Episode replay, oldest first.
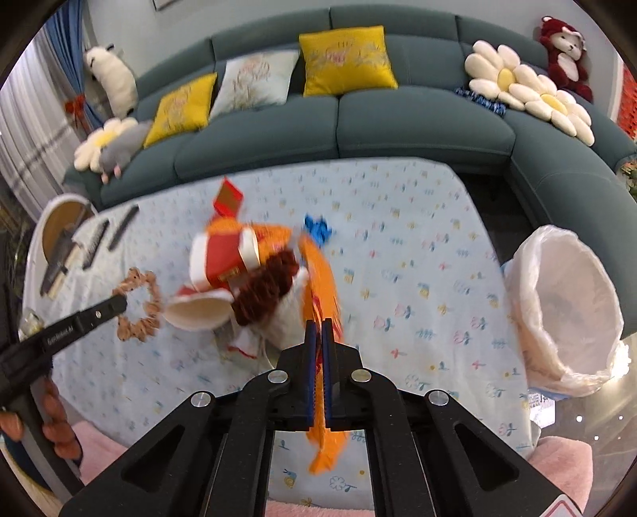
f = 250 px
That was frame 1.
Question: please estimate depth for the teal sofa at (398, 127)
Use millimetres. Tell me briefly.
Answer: About 711 mm from the camera.

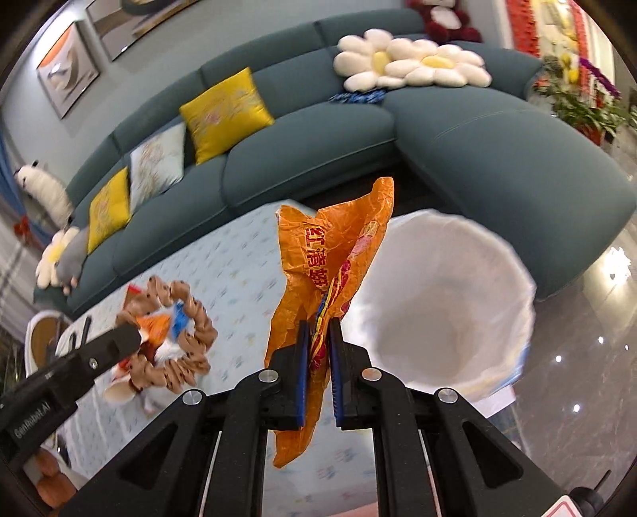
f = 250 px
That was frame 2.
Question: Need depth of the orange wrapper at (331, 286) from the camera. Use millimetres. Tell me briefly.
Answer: About 112 mm from the camera.

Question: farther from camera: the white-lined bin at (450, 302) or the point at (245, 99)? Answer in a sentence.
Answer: The point at (245, 99) is deeper.

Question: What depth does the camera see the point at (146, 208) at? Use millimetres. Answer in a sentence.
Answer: It's about 982 mm away.

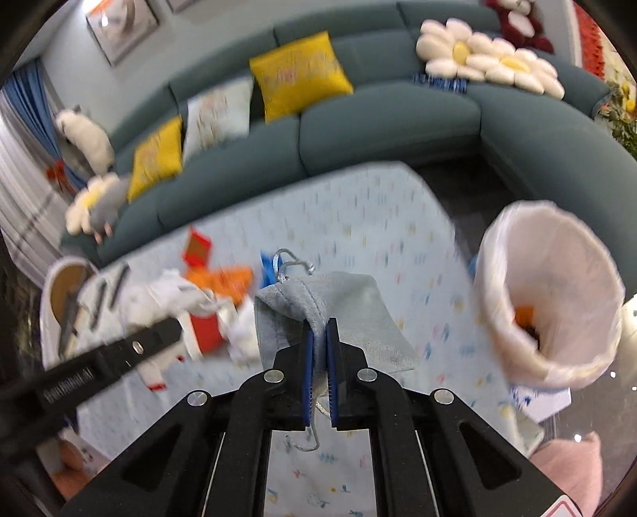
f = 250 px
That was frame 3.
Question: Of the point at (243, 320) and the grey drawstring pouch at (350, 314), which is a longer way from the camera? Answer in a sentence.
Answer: The point at (243, 320), it's more distant.

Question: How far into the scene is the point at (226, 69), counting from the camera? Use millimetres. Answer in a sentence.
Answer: I'd estimate 975 mm.

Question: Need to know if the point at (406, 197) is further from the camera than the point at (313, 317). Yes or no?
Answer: yes

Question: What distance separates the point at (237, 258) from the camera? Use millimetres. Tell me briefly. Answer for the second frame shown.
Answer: About 457 mm from the camera.

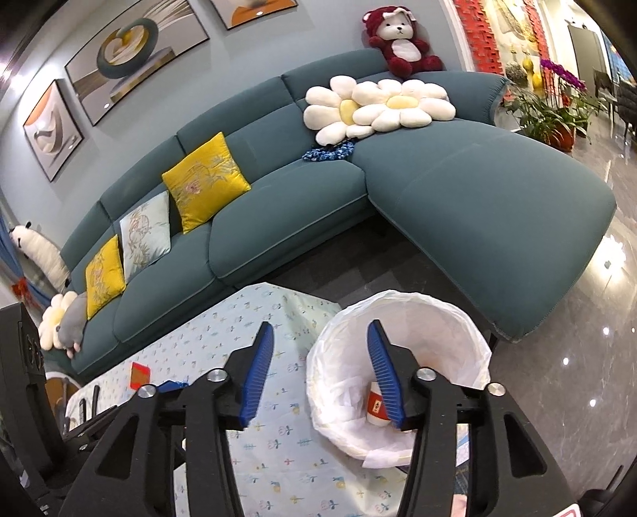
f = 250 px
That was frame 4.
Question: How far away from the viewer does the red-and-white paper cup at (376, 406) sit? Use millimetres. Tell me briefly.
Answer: Estimated at 354 mm.

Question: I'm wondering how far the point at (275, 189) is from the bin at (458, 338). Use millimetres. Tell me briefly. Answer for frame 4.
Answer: About 911 mm.

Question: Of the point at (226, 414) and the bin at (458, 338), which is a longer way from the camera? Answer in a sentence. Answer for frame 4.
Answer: That would be the bin at (458, 338).

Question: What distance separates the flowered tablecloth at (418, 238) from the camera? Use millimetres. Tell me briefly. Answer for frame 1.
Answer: 334 mm or so.

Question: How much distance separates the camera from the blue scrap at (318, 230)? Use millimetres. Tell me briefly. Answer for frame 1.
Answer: Depth: 353 mm.

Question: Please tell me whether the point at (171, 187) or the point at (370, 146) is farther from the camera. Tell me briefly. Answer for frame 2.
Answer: The point at (171, 187), I'd say.

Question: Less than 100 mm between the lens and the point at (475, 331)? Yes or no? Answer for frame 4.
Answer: no

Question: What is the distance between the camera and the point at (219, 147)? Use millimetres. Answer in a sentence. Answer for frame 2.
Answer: I'd estimate 1031 mm.

